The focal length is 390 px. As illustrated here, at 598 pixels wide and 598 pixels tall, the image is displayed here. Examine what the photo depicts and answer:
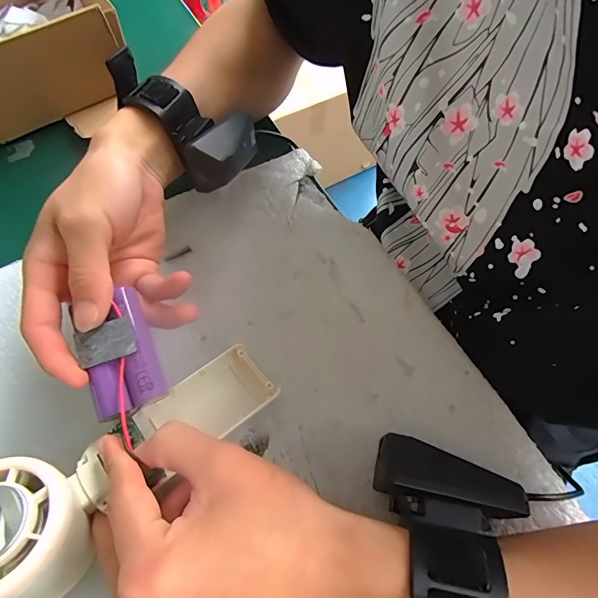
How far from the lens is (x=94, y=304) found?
7.96 inches

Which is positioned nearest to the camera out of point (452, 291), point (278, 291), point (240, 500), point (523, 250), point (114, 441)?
point (240, 500)

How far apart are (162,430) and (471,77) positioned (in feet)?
0.78

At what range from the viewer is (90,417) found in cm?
24.4

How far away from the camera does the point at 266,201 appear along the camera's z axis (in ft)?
1.01

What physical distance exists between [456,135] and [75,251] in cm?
21.8

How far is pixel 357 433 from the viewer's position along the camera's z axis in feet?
0.77

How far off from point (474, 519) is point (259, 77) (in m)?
0.33

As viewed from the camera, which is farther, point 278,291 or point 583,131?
point 278,291

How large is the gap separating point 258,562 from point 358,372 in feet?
0.42

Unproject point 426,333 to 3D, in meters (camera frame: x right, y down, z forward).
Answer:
(0.084, 0.023, 0.259)

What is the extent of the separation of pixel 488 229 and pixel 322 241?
11.1 centimetres

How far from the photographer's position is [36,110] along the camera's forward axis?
1.117ft

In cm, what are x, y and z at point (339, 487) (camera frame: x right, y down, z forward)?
(2.3, 10.6, 21.9)

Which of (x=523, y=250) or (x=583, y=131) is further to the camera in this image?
(x=523, y=250)

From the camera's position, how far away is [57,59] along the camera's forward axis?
32.1 centimetres

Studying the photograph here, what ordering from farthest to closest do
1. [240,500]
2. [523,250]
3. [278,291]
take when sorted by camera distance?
[278,291], [523,250], [240,500]

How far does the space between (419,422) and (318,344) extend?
0.254 ft

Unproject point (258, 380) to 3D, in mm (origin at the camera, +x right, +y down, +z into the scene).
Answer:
(-24, 50, 238)

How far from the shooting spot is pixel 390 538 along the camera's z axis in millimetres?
162

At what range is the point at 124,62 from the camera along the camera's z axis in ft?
0.83

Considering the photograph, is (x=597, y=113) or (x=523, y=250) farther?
(x=523, y=250)

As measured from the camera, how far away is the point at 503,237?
0.777 feet
